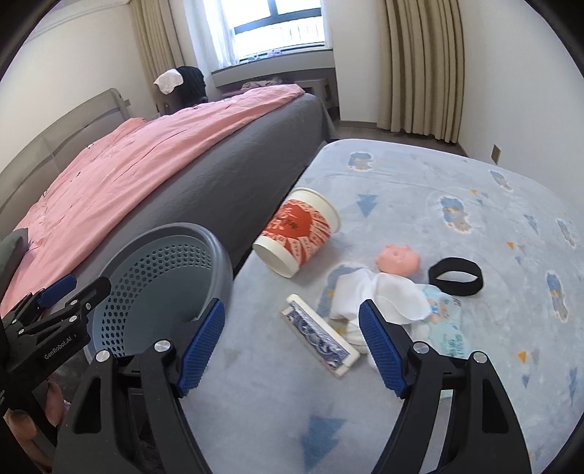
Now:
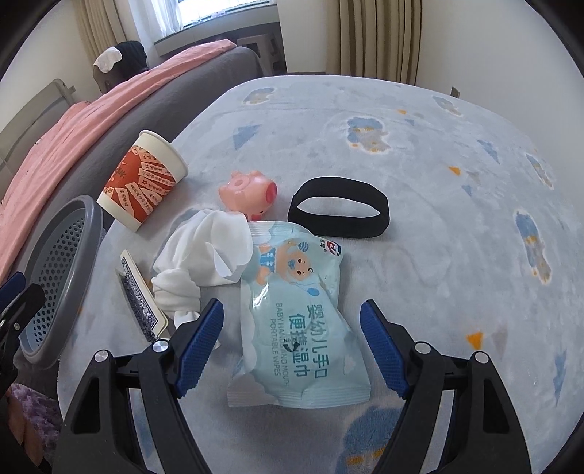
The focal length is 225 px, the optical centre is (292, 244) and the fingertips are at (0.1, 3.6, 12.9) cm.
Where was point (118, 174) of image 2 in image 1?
[289, 225]
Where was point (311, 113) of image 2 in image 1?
[413, 189]
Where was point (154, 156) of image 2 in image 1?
[323, 216]
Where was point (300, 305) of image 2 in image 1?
[452, 334]
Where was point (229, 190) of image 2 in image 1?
[392, 259]
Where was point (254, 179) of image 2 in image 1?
[407, 253]
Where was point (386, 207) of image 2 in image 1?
[481, 276]
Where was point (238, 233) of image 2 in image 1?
[410, 292]
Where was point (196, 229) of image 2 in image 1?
[373, 285]
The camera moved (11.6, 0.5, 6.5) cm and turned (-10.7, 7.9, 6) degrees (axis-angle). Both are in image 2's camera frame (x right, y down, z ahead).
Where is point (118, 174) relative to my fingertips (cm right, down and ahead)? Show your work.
Same point in image 1: (289, 225)
Lens distortion: too large to triangulate
Depth by eye ≈ 14.7 cm
Right of the camera ≈ -15.4 cm
Down from the camera ≈ -6.2 cm
Offset = (right, down, depth) - fingertips = (-15.4, -6.2, 14.7) - (0.1, 3.6, 12.9) = (-15.5, -9.8, 1.8) cm
Between the fingers? no
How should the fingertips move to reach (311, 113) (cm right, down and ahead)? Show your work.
Same point in image 1: (413, 189)
Lens distortion: too large to triangulate
Depth by eye ≈ 26.3 cm
Right of the camera ≈ 2.6 cm
Down from the camera ≈ -17.5 cm
Offset = (right, down, depth) - fingertips = (2.6, -17.5, 26.3) - (0.1, 3.6, 12.9) = (2.5, -21.1, 13.4) cm
Between the fingers? no
